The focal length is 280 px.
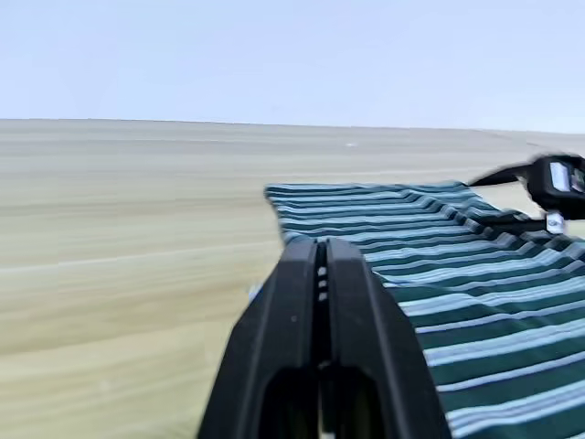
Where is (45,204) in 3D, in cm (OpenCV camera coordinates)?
(-27.3, -3.1, 29.8)

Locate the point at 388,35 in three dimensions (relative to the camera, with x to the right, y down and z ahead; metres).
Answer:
(0.198, -0.438, 0.613)

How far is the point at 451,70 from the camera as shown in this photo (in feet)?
2.236

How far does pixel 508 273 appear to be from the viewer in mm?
243

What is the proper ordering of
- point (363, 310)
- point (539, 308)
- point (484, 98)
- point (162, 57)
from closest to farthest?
point (363, 310)
point (539, 308)
point (162, 57)
point (484, 98)

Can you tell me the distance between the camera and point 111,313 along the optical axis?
0.185 m

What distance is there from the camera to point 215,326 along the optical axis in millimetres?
182

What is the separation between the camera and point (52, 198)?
309mm

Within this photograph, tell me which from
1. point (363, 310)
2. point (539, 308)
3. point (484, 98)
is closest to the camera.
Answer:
point (363, 310)

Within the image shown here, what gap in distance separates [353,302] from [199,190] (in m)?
0.331

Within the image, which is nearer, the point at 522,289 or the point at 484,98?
the point at 522,289

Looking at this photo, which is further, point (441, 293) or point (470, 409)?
point (441, 293)

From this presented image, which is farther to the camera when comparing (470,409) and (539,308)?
(539,308)

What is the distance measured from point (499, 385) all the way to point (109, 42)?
27.91 inches

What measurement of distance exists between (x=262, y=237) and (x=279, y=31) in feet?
1.640

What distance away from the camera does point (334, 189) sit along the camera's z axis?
1.251 ft

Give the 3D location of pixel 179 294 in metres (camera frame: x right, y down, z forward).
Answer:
(-0.089, 0.045, 0.207)

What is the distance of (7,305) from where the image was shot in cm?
18.3

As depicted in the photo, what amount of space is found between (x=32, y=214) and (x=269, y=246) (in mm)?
246

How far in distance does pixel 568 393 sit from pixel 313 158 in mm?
425

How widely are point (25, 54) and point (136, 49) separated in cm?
18.6

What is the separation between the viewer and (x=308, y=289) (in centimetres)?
6.7

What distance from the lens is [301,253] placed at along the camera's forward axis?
0.079m
